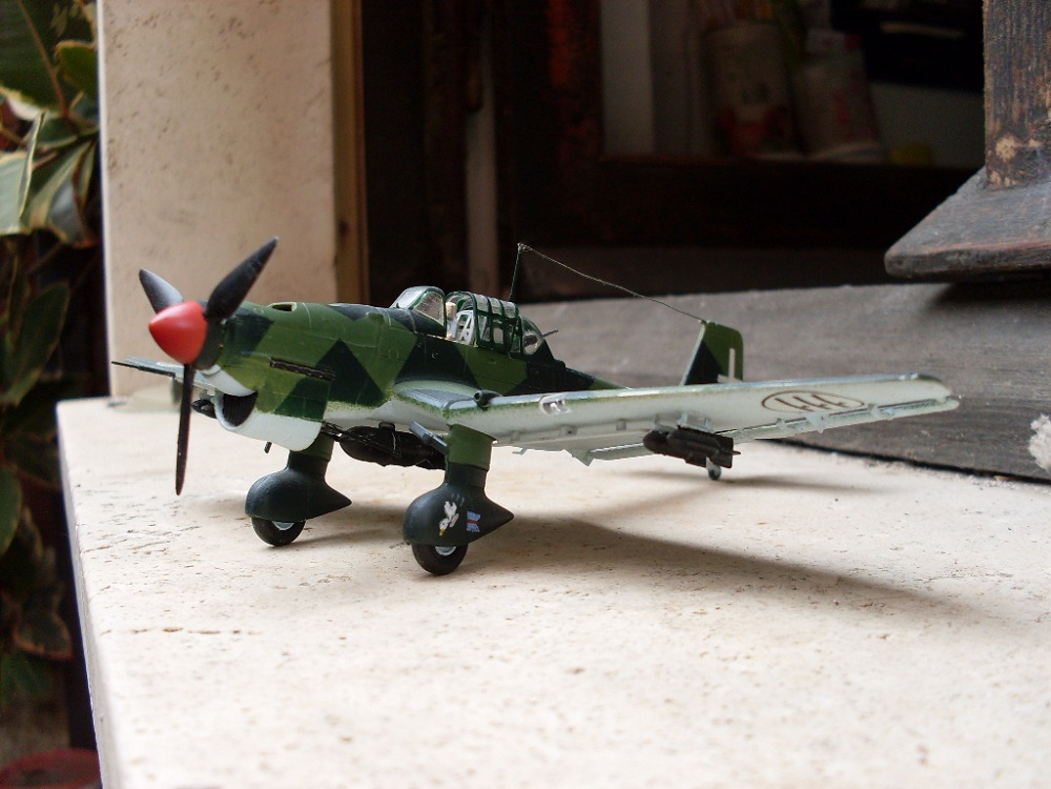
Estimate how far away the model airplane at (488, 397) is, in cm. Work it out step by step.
Edge pixels: (139, 271), (920, 413)
Physical size: about 15.0 cm
Size in the image = sqrt((920 - 139)^2 + (413 - 271)^2) = 794 px
Focal length: about 1150 px
Depth = focal length * physical size / size in the image = 1150 * 15.0 / 794 = 21.7 cm
